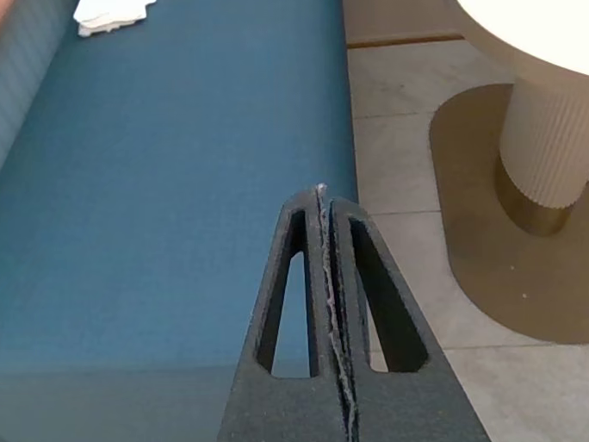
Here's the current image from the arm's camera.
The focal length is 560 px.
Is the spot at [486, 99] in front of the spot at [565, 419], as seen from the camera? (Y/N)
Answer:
N
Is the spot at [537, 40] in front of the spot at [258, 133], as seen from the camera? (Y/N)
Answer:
Y
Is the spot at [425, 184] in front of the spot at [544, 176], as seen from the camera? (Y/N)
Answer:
N
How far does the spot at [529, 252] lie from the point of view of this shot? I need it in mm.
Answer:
1216mm
